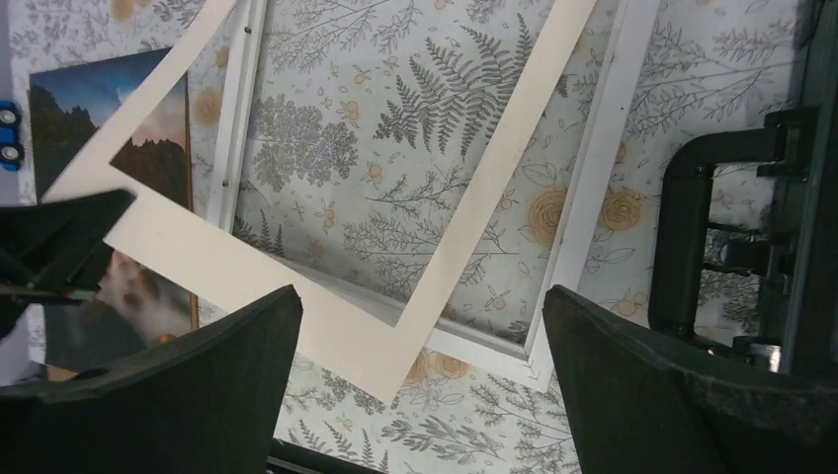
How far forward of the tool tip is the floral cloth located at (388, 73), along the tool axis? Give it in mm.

251 mm

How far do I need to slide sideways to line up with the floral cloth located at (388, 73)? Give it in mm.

left: 28 mm

